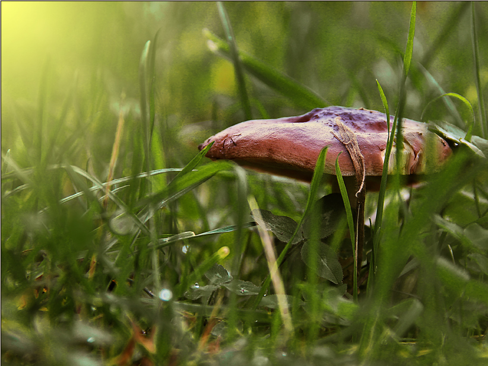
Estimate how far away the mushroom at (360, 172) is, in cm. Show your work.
Endpoints: (198, 146), (361, 260)
Real size ≈ 5.9 cm
Size in pixels = √((361 − 198)² + (260 − 146)²) = 199 px
Focal length ≈ 1920 px
Depth = focal length × real size ÷ size in pixels = 1920 × 5.9 ÷ 199 = 56.9 cm
